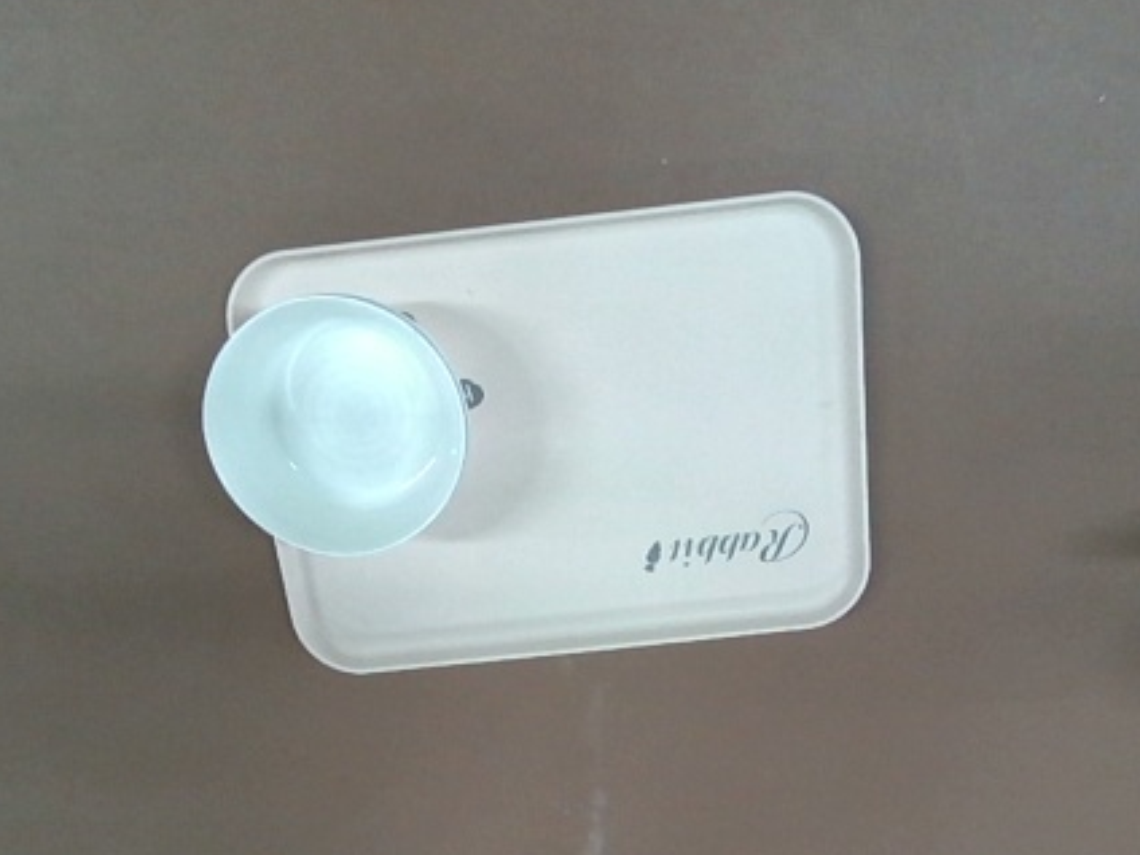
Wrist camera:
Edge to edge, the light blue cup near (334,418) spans 11.8 cm.
